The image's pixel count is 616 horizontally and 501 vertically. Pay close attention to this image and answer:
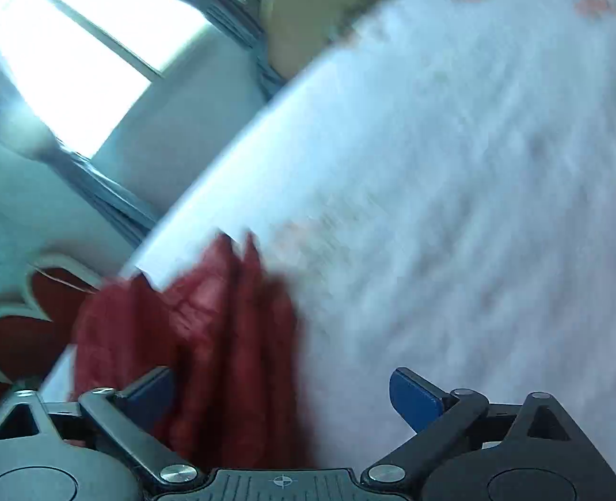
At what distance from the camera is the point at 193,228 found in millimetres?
598

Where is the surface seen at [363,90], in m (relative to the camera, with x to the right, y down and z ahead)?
(0.082, -0.233, 0.476)

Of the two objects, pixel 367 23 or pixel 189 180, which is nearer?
pixel 367 23

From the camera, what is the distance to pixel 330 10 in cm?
128.2

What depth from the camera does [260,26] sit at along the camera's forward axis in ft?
3.99

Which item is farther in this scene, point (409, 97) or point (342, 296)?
point (409, 97)

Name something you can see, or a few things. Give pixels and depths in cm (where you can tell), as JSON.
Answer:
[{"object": "blurred jacket", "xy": [207, 337]}, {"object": "red heart-shaped headboard", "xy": [27, 318], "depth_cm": 145.0}]

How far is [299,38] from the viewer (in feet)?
4.30

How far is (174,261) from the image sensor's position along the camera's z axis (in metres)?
0.57

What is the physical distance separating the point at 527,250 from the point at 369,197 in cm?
17.3

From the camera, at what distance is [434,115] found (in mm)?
336

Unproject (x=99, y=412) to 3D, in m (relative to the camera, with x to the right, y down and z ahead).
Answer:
(-0.049, 0.037, 0.067)

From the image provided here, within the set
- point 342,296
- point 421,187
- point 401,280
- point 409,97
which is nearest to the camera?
point 401,280

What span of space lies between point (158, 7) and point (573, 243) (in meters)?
1.63

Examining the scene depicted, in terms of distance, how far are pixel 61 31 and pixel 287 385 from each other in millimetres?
1674

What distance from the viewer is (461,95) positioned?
325 mm

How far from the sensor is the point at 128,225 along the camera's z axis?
1366 millimetres

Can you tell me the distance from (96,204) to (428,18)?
4.415 feet
